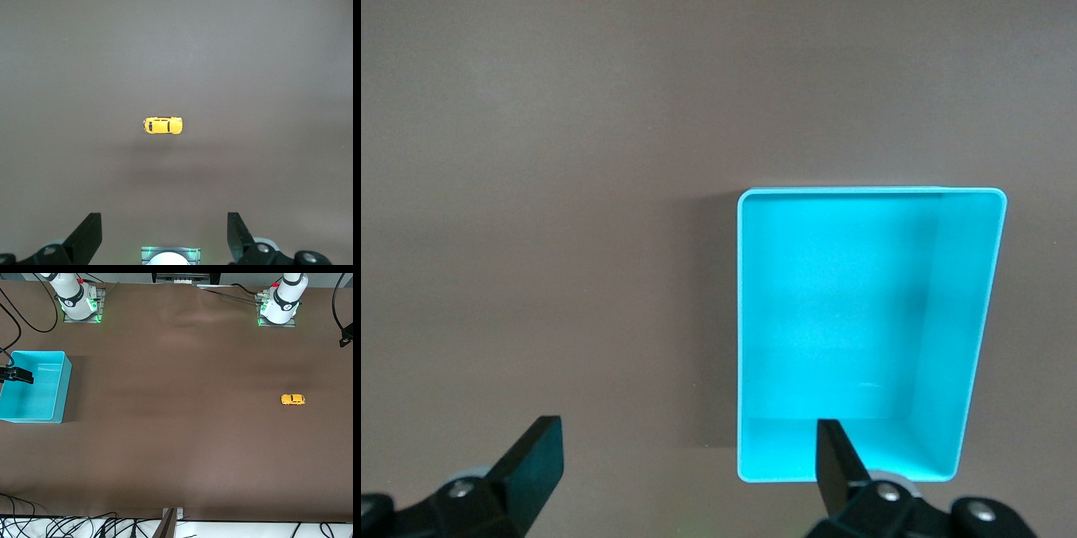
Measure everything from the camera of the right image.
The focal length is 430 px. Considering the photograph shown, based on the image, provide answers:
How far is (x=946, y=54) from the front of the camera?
0.447 metres

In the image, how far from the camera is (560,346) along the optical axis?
0.542m

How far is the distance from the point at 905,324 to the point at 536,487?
0.490 meters

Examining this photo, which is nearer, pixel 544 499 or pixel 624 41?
pixel 544 499

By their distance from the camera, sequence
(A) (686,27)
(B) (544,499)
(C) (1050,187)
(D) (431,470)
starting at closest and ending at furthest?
(B) (544,499), (A) (686,27), (C) (1050,187), (D) (431,470)

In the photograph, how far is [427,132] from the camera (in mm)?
473

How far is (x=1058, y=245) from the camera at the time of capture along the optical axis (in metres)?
0.501

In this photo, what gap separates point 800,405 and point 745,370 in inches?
3.49

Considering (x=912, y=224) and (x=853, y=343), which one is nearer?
(x=912, y=224)

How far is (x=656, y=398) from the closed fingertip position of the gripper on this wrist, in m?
0.418

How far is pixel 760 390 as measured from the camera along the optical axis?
554 millimetres

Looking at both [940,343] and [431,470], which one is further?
[431,470]

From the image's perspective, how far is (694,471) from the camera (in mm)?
592

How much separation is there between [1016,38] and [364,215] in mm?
742

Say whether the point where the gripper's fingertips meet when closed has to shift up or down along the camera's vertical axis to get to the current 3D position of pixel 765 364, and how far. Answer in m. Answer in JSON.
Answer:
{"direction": "down", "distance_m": 0.058}

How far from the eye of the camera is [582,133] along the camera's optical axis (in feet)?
1.550

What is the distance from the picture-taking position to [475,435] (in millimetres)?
579

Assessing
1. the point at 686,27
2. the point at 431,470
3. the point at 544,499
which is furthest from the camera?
the point at 431,470

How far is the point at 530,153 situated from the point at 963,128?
1.561ft

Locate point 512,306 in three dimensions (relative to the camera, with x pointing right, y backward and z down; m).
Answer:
(-0.256, -0.528, 0.044)

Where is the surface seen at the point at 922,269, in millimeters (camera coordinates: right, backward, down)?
(238, -510, -1)

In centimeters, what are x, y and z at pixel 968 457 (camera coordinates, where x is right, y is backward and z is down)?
(33.4, -58.1, 25.2)

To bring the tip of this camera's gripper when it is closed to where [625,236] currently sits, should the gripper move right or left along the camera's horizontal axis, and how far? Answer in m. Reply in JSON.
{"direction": "left", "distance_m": 0.101}

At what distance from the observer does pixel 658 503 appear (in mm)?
607

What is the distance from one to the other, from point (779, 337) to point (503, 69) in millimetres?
431

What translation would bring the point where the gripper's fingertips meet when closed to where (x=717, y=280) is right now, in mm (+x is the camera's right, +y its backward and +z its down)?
(6, -353, -48)

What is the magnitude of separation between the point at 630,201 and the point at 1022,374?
53.4cm
